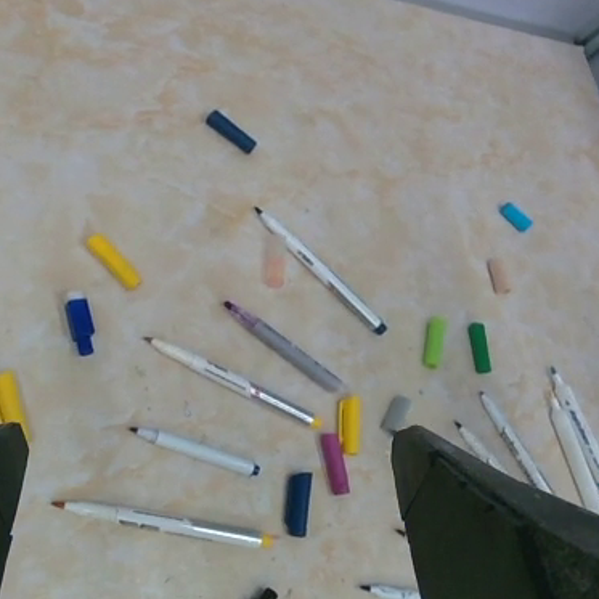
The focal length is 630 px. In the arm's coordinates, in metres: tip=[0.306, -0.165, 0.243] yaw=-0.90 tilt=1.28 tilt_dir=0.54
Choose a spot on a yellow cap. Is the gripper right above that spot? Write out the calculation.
Yellow cap: at (100, 248)
Spot straight below the gripper: (53, 540)
Error right in the image: about 0.011 m
Error up in the image: about 0.179 m
Image right, in the arm's axes = (cos(yaw), sin(yaw)) = (cos(-0.90), sin(-0.90)) = (0.622, -0.783)
Image up, in the arm's axes = (-sin(yaw), cos(yaw)) = (0.783, 0.622)
Move = error right * image right + error up * image up = 0.011 * (0.622, -0.783) + 0.179 * (0.783, 0.622) = (0.147, 0.103) m
Target = tip + move = (0.306, -0.165) + (0.147, 0.103) = (0.453, -0.062) m
Distance to move = sqrt(0.147^2 + 0.103^2) = 0.179 m
Lined up (within 0.02 m)? 0.179 >= 0.02, so no
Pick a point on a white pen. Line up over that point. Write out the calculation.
White pen: at (293, 244)
Spot straight below the gripper: (53, 540)
Error right in the image: about 0.154 m
Error up in the image: about 0.218 m
Image right, in the arm's axes = (cos(yaw), sin(yaw)) = (cos(-0.90), sin(-0.90)) = (0.622, -0.783)
Image up, in the arm's axes = (-sin(yaw), cos(yaw)) = (0.783, 0.622)
Move = error right * image right + error up * image up = 0.154 * (0.622, -0.783) + 0.218 * (0.783, 0.622) = (0.266, 0.015) m
Target = tip + move = (0.306, -0.165) + (0.266, 0.015) = (0.572, -0.150) m
Distance to move = sqrt(0.266^2 + 0.015^2) = 0.266 m
Lined up to begin with (within 0.02 m)? 0.266 >= 0.02, so no
